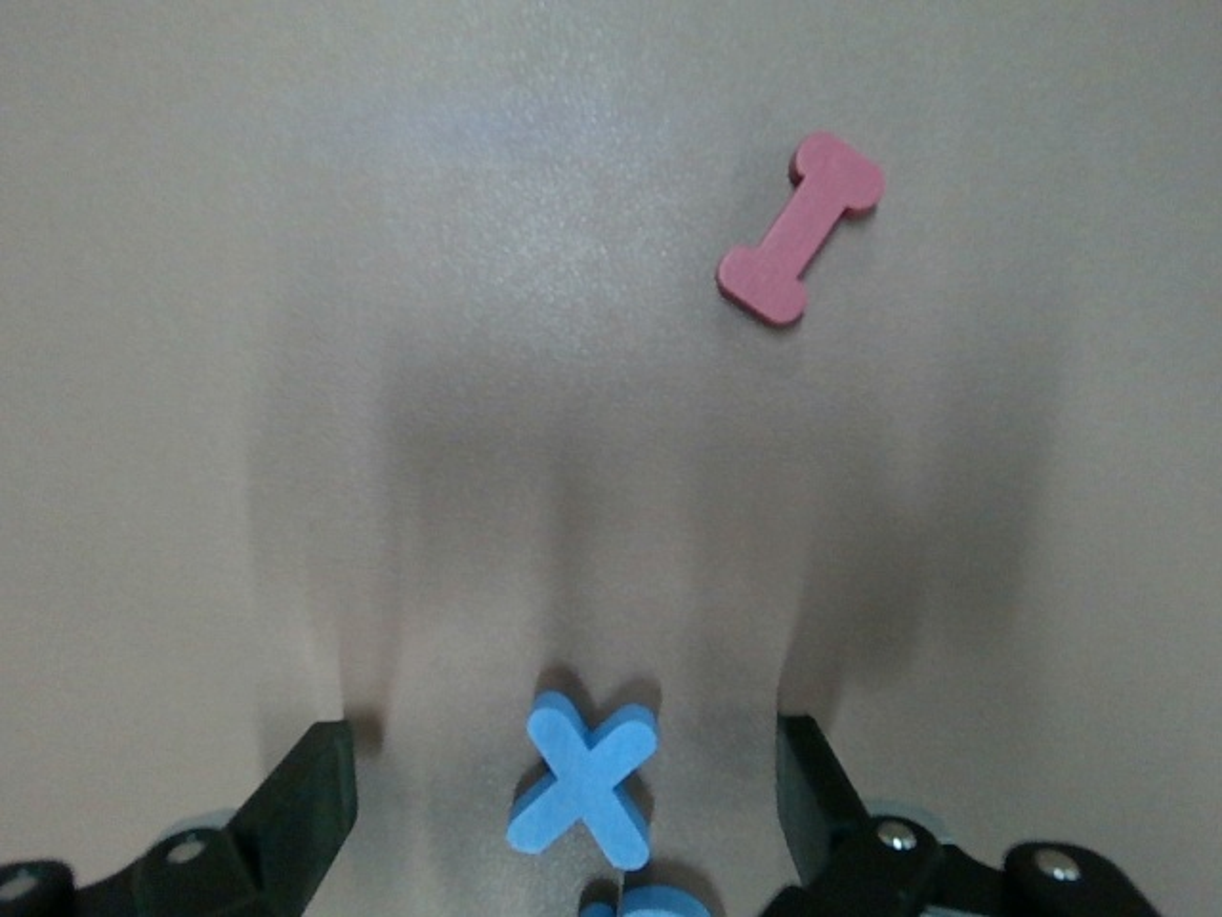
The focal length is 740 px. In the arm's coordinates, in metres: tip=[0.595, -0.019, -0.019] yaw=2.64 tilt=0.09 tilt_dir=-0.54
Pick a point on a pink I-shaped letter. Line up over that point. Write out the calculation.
Pink I-shaped letter: pixel (800, 226)
Spot straight below the gripper: (566, 730)
Offset right in the picture ≈ 0.046 m
Offset up in the picture ≈ 0.104 m
Picture right, in the arm's axes = (cos(yaw), sin(yaw)) = (cos(2.64), sin(2.64)) = (-0.877, 0.481)
Picture up, in the arm's axes = (-sin(yaw), cos(yaw)) = (-0.481, -0.877)
Move = offset right × picture right + offset up × picture up = 0.046 × (-0.877, 0.481) + 0.104 × (-0.481, -0.877) = (-0.090, -0.069) m
Goal = tip + move = (0.595, -0.019) + (-0.090, -0.069) = (0.505, -0.088) m
Length of the move = √((-0.090)² + (-0.069)²) = 0.113 m
Already lined up (within 0.02 m)? 0.113 ≥ 0.02, so no
